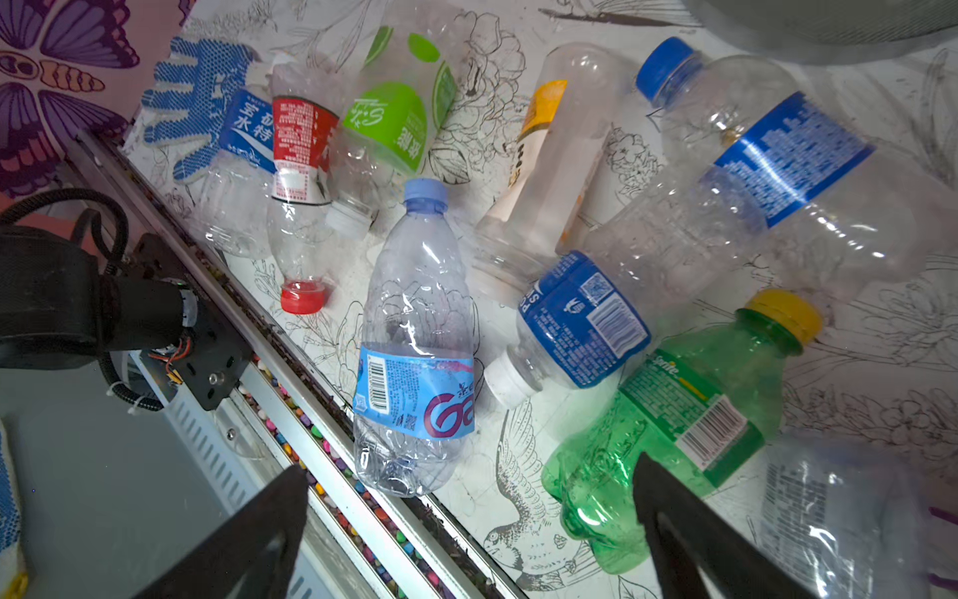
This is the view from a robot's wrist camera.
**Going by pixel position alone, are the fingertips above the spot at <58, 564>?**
Yes.

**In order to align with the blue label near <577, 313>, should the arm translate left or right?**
In the photo, the blue label near <577, 313> is found to the right of the gripper.

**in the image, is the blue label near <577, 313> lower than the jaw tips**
No.

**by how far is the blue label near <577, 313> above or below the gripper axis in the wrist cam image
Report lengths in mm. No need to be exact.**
In the gripper frame, the vertical correction needed to align with the blue label near <577, 313> is 2 mm up.

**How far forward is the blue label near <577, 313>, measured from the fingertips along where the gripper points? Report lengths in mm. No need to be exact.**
In the pointing direction, the distance still to close between the jaws and the blue label near <577, 313> is 89 mm.

